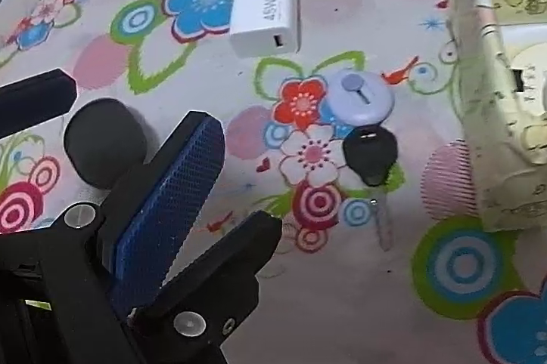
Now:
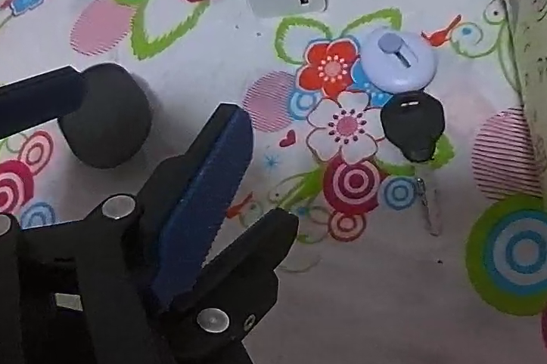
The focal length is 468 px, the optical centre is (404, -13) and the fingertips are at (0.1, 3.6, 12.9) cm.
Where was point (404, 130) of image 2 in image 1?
[362, 158]
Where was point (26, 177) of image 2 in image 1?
[36, 196]
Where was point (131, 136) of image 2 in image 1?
[125, 161]
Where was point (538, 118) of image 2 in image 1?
[473, 150]
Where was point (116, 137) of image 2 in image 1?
[112, 161]
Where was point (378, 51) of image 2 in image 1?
[342, 90]
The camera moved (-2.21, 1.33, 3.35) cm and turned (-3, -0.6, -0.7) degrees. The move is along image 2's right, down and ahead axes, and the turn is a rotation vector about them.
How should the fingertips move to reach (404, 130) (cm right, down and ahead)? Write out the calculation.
Same point in image 1: (362, 158)
Lens distortion: too large to triangulate
Depth by eye ~ 21.7 cm
Right of the camera ~ 0.0 cm
Down from the camera ~ 6.9 cm
From the fingertips = (right, down, depth) - fingertips = (0.0, 6.9, 21.7) - (0.1, 3.6, 12.9) = (-0.1, 3.3, 8.8) cm
Would closing now pinch that exact spot? no
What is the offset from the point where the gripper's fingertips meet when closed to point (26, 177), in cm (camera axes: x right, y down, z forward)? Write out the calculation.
Same point in image 1: (36, 196)
Lens distortion: too large to triangulate
Depth by eye ~ 18.8 cm
Right of the camera ~ -22.1 cm
Down from the camera ~ 11.1 cm
From the fingertips = (right, down, depth) - fingertips = (-22.1, 11.1, 18.8) - (0.1, 3.6, 12.9) = (-22.2, 7.5, 5.9) cm
Would closing now pinch that exact spot? no
